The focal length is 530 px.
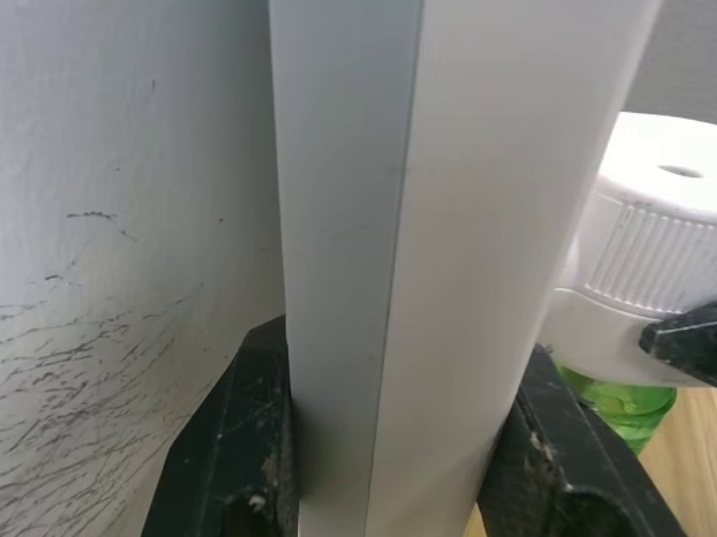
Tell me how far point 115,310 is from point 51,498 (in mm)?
31

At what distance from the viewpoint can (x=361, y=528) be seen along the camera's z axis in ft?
0.243

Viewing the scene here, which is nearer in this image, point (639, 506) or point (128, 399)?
point (639, 506)

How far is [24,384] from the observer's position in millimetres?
67

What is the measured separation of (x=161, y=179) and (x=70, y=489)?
51 millimetres

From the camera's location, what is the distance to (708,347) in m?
0.094

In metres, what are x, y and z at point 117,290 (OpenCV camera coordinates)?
(-0.036, 0.003, 0.076)

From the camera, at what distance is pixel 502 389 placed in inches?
2.48

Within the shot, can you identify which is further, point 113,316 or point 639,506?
point 113,316

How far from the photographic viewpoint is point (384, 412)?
0.061 m

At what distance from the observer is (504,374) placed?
62 millimetres

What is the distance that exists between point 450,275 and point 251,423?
0.097 feet

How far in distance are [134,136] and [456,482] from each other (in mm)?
64

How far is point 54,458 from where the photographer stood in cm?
7.5

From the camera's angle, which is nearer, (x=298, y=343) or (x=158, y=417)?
(x=298, y=343)

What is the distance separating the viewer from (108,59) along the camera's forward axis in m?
0.065

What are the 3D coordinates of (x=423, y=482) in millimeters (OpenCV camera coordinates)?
(9, 29, 70)

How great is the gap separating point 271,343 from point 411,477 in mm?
26

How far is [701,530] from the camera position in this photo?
1.072 ft

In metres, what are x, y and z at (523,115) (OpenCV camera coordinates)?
(0.015, -0.014, 0.049)

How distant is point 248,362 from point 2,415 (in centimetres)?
3.3
